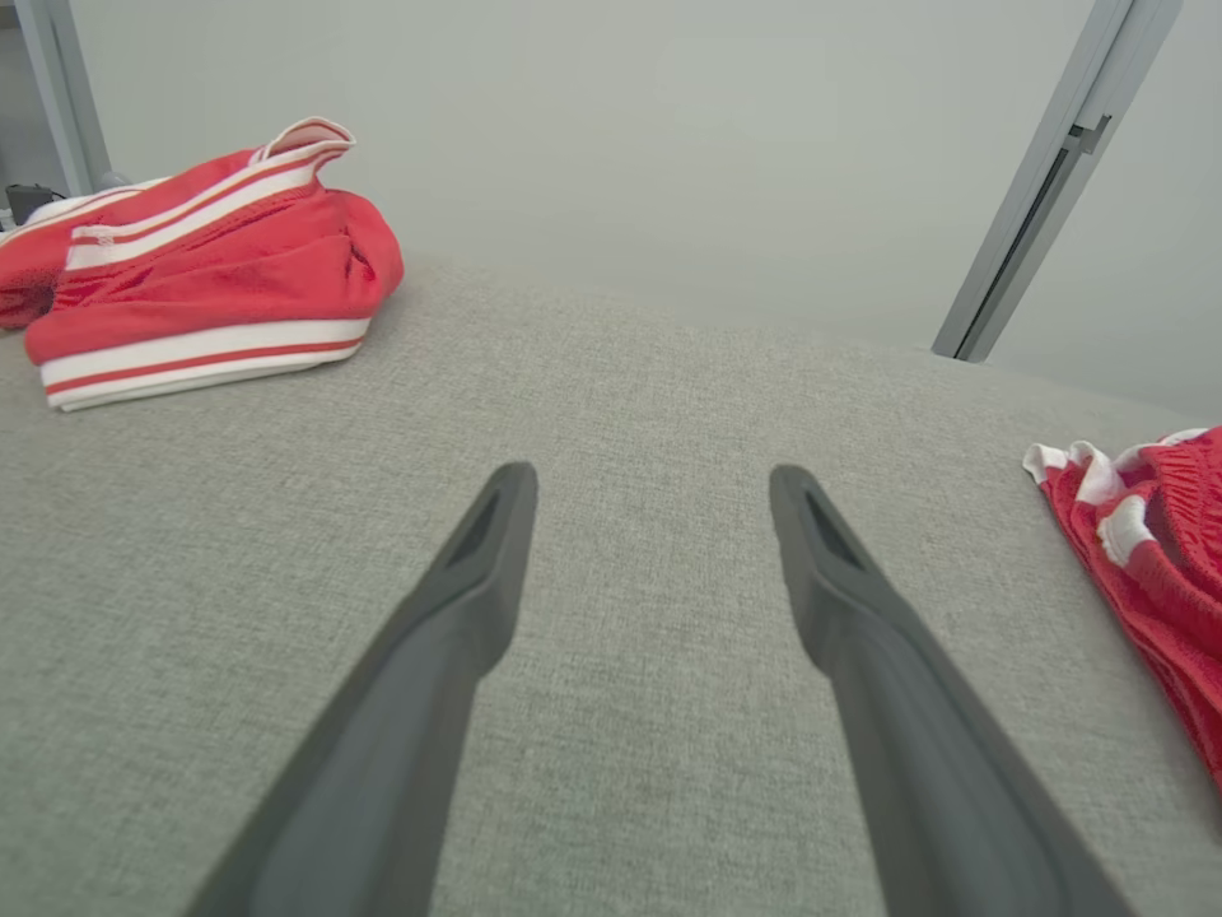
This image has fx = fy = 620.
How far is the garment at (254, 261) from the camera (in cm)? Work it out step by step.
Real size ≈ 15.2 cm
Opposite edges: (26, 337), (381, 220)
Apparent size = √((381 - 26)² + (337 - 220)²) = 374 px
Depth = focal length × real size / apparent size = 620 × 15.2 / 374 = 25.2 cm
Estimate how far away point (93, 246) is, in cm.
24.9
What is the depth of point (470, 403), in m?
0.257
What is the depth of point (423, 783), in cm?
6.2
